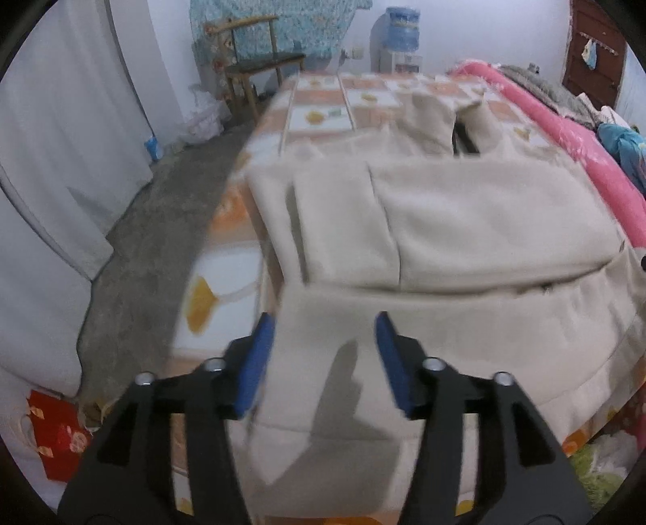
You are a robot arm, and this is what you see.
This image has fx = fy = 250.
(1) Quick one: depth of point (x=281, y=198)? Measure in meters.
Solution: 0.213 meters.
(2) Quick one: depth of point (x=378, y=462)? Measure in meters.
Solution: 0.109 meters.
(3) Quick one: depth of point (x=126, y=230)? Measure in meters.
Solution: 0.959 meters.
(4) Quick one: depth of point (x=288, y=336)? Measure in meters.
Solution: 0.150 meters.
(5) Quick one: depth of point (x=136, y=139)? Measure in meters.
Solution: 1.071 meters.
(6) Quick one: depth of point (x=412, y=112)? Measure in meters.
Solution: 0.264 meters.
